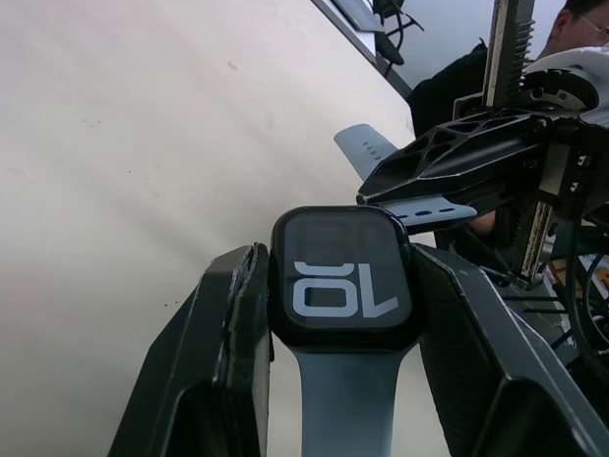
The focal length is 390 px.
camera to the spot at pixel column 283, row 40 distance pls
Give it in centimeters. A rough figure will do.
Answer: Roughly 41 centimeters.
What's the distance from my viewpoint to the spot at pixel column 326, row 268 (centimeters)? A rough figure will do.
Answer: It's roughly 9 centimeters from the lens.
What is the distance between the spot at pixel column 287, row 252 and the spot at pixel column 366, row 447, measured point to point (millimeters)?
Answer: I'd say 47 millimeters.
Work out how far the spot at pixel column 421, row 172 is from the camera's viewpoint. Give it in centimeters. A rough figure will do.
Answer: Approximately 12 centimeters.
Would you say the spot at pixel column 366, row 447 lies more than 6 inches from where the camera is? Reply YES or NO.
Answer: NO
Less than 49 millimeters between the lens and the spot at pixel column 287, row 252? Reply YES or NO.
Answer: NO
